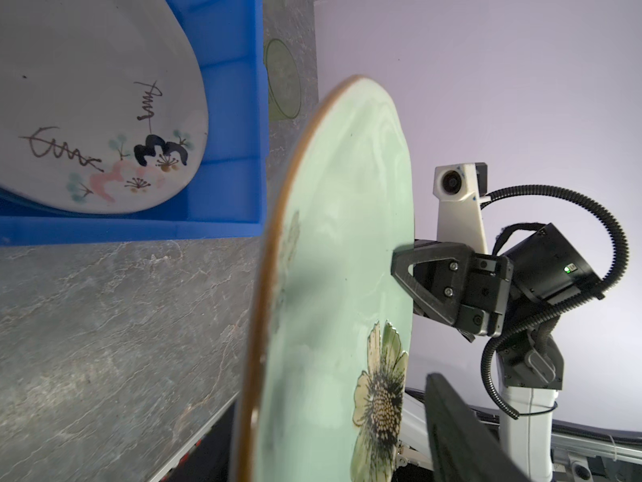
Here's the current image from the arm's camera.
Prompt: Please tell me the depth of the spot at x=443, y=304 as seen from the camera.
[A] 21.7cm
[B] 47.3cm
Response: A

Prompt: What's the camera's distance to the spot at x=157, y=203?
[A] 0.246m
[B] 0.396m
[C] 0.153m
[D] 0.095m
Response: A

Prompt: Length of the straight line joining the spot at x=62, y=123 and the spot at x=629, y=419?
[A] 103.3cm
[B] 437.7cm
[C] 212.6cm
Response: A

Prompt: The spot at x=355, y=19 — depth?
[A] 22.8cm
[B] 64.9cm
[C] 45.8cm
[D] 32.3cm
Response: B

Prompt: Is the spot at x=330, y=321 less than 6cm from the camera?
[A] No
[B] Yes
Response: A

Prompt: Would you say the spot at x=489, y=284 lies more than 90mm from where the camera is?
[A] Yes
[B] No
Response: A

